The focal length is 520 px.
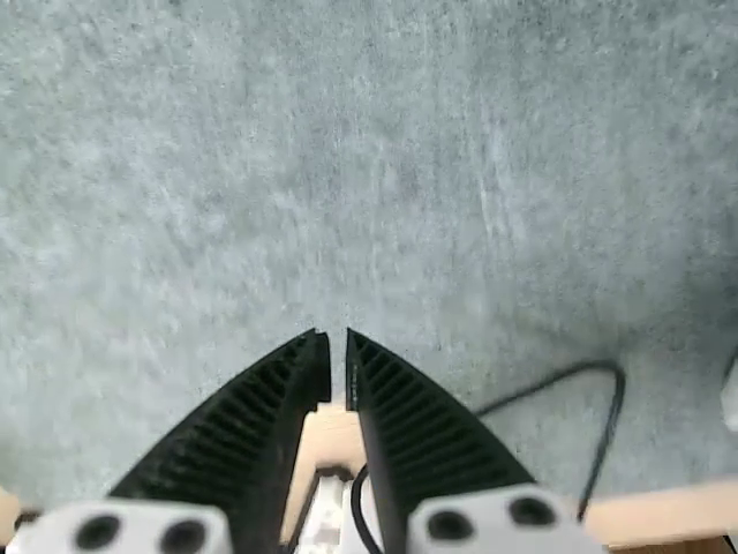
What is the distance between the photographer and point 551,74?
183 millimetres

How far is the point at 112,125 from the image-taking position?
202 mm

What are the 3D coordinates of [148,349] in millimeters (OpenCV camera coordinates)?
(-100, 37, 245)

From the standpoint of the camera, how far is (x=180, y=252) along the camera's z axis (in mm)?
223

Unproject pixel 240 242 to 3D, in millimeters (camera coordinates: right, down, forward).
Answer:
(-51, -11, 218)

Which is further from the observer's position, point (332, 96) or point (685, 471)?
point (685, 471)

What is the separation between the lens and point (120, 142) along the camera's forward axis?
0.204 meters

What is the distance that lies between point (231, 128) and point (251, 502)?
5.91 inches

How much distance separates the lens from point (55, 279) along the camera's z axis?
234 millimetres

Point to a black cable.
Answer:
(552, 375)

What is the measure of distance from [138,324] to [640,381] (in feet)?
0.740

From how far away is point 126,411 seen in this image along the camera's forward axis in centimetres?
26.2

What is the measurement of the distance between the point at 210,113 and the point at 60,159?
66mm

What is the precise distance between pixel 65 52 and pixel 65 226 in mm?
71

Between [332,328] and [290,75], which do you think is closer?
[290,75]

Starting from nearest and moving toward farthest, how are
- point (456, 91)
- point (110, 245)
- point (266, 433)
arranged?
1. point (266, 433)
2. point (456, 91)
3. point (110, 245)

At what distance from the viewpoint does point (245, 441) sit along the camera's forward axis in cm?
9.4

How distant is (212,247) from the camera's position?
8.68 inches
